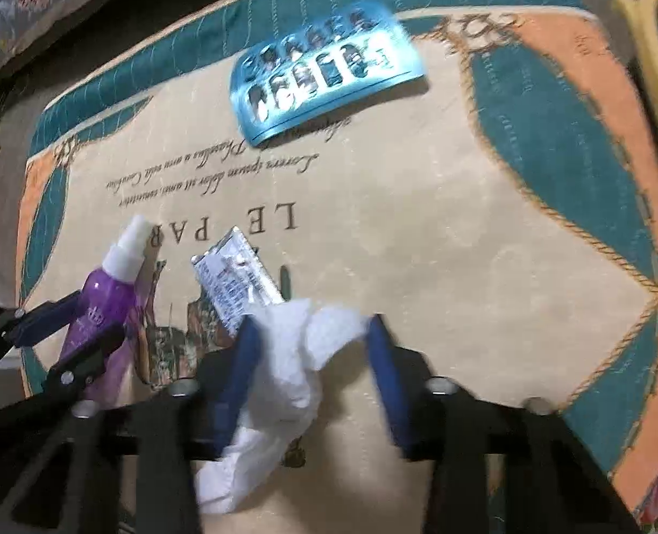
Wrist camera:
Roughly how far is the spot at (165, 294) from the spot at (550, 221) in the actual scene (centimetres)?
~19.7 centimetres

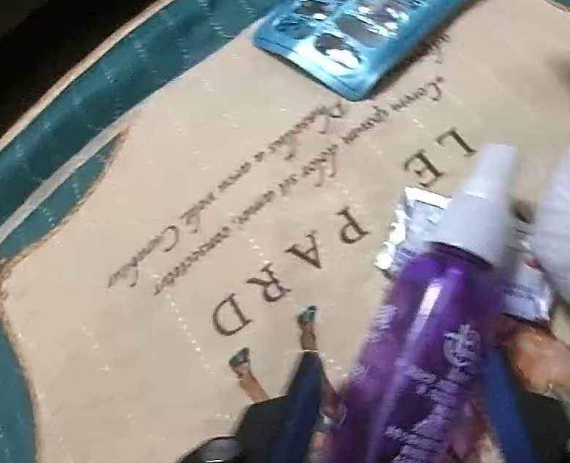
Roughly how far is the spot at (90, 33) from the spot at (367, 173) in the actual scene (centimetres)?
~64.5 centimetres

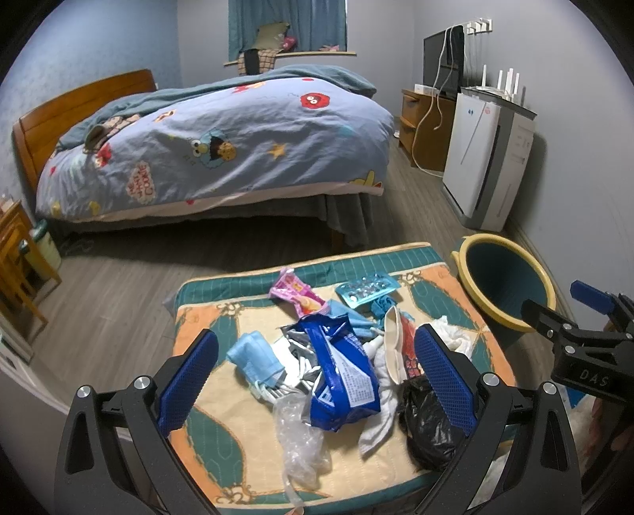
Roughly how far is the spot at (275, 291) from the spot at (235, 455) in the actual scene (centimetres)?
~25.8 centimetres

